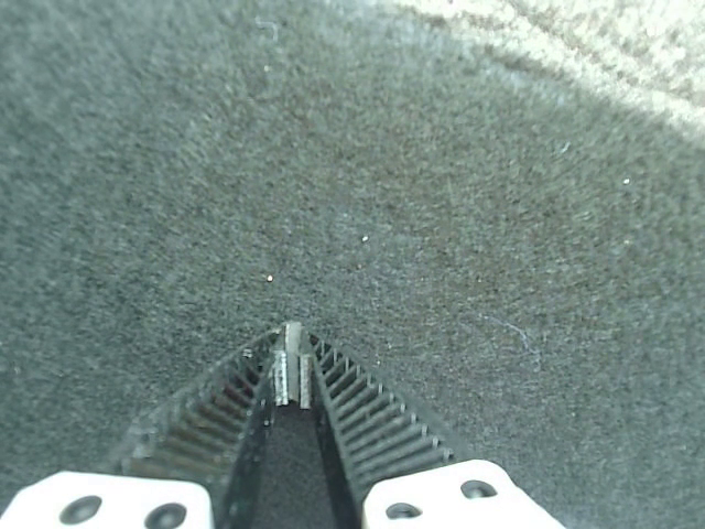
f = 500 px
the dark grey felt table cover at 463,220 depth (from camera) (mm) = 148
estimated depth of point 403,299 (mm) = 149
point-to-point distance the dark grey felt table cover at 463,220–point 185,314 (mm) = 87
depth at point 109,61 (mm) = 143
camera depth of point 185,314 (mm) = 148
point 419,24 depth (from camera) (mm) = 142
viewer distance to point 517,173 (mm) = 148
